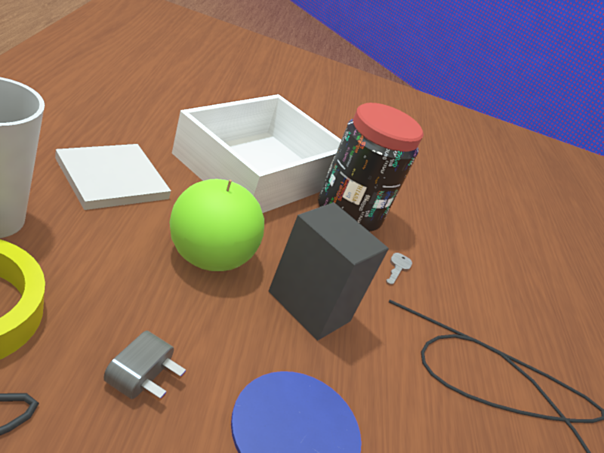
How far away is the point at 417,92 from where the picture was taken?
100.2cm

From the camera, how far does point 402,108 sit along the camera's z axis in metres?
0.922

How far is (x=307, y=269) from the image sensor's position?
17.72 inches

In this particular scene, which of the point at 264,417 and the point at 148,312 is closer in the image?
the point at 264,417

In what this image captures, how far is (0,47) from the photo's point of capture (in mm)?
2439

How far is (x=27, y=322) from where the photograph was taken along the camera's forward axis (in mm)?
370

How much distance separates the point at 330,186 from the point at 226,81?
295 millimetres

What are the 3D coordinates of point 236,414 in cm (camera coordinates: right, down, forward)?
(-4.4, 12.7, 38.3)

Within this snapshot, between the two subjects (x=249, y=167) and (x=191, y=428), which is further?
(x=249, y=167)

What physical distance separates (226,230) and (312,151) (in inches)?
9.95

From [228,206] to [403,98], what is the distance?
1.942ft

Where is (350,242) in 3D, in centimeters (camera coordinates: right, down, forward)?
(3.7, 1.2, 43.4)

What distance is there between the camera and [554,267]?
67.5 cm

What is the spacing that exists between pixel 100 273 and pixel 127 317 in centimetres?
4.9

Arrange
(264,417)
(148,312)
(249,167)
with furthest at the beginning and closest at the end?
(249,167) > (148,312) > (264,417)

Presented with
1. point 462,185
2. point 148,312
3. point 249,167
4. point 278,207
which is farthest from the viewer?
point 462,185

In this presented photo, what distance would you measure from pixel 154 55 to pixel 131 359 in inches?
21.10

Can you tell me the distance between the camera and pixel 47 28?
0.752 meters

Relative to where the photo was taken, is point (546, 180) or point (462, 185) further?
point (546, 180)

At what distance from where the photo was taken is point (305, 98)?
32.81 inches

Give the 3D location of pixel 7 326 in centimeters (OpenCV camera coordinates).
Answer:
(-18.5, 6.3, 35.9)

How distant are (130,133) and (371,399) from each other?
0.380 metres

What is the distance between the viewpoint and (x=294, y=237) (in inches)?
17.74
